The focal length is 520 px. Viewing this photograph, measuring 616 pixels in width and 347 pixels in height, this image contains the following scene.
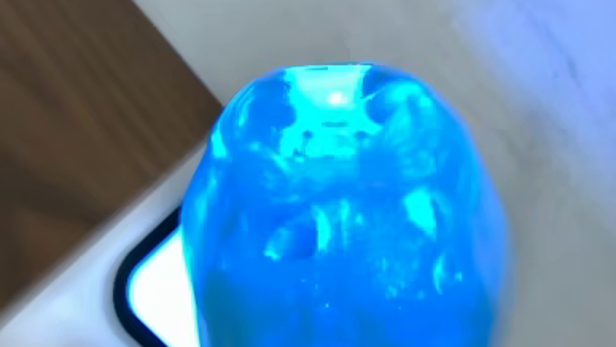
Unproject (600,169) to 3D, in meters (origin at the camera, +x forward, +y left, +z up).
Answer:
(0.164, -0.095, 0.001)

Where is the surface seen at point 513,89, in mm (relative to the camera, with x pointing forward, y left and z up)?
(166, -66, 27)

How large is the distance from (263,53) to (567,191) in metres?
0.13

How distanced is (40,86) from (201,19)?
0.07 metres

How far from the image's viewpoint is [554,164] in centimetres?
17.1

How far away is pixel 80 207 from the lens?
199 millimetres

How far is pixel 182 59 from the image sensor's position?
253 millimetres

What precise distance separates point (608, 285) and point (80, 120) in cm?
21.4

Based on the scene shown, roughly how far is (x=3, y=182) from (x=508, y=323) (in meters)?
0.21

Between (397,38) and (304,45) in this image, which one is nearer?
(397,38)

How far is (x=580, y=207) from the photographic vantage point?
0.17 m

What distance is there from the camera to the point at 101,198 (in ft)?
0.67

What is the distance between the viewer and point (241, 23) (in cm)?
20.9

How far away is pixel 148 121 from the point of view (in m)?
0.23

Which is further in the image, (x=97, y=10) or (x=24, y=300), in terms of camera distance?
(x=97, y=10)

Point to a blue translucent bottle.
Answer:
(343, 292)

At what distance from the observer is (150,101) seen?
9.23 inches

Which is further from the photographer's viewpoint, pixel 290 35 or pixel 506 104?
pixel 290 35
